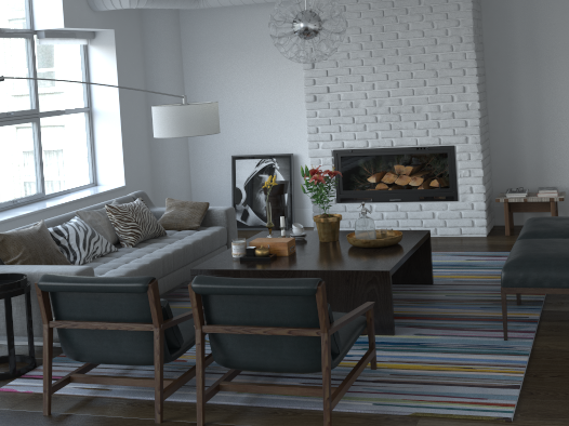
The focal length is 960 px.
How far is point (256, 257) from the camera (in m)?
6.345
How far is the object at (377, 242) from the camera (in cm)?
658.9
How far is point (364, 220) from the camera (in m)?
6.574
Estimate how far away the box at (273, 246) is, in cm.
650.1
